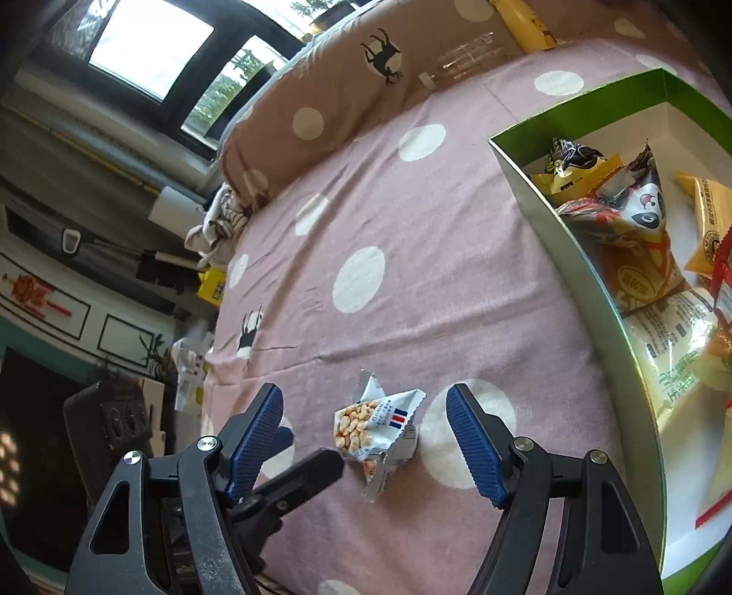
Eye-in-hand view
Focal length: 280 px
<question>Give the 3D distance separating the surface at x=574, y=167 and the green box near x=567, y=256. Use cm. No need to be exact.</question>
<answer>6</answer>
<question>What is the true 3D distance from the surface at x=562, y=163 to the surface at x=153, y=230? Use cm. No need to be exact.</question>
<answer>155</answer>
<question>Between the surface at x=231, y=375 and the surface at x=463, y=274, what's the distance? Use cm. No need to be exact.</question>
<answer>34</answer>
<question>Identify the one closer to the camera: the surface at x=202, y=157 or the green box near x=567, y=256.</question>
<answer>green box near x=567, y=256</answer>
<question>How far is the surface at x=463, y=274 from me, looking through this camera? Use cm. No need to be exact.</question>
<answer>20</answer>
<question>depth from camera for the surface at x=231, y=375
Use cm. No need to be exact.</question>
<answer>37</answer>
